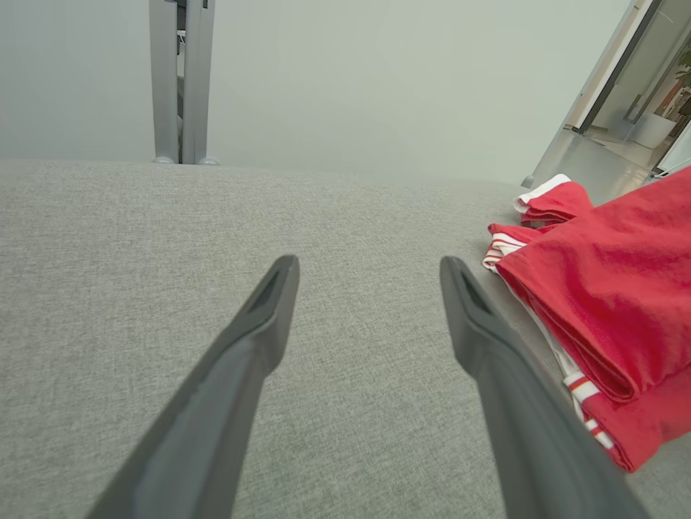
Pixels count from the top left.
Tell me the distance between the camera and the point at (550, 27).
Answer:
About 75.3 cm
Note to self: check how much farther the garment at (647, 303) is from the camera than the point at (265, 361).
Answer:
About 12.9 cm
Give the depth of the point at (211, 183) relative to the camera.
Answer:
About 30.5 cm
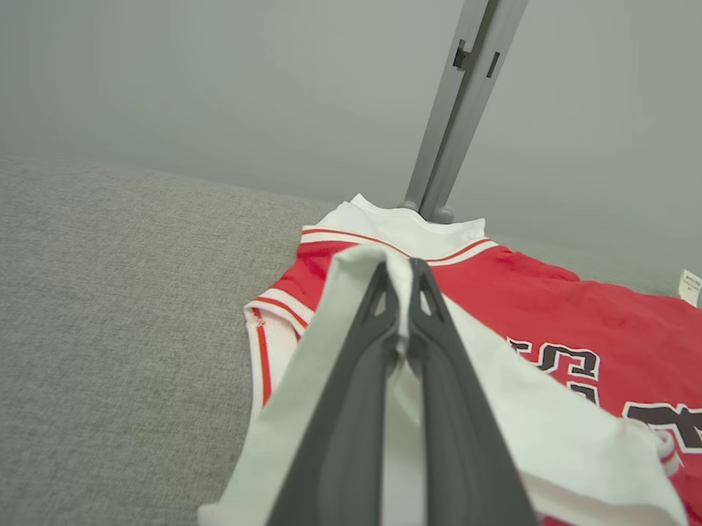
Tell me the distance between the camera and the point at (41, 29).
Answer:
About 47.1 cm
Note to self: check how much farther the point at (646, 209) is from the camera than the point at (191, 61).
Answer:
About 13.5 cm
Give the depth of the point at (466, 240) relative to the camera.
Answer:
About 28.8 cm
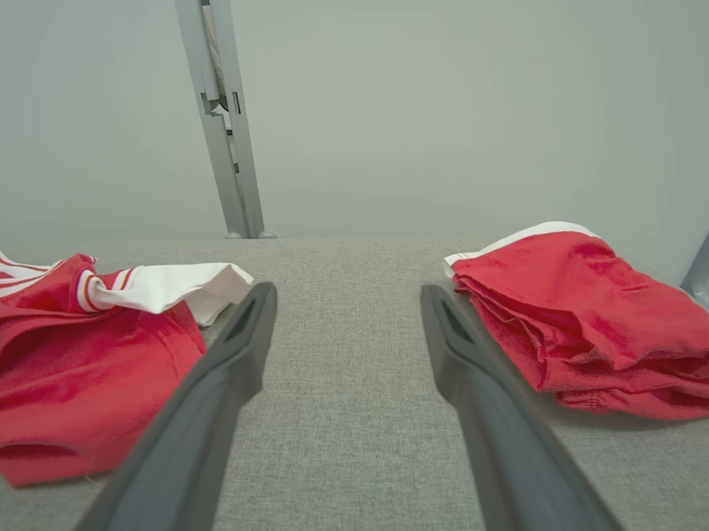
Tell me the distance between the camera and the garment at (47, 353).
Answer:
About 22.7 cm
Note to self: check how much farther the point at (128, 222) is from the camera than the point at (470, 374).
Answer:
About 64.3 cm
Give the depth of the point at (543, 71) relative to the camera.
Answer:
About 61.2 cm
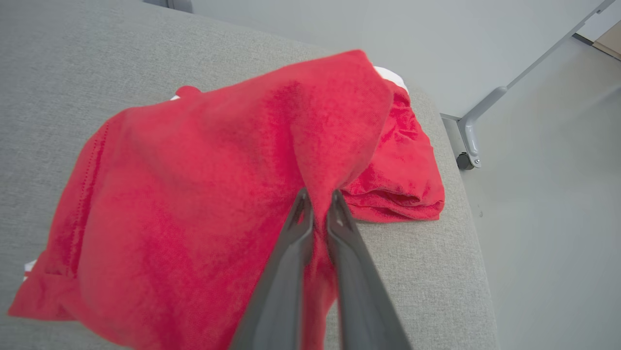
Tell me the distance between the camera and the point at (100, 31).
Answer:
About 25.4 cm
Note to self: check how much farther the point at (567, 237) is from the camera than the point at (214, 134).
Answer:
About 73.3 cm
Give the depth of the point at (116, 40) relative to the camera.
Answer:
About 25.3 cm
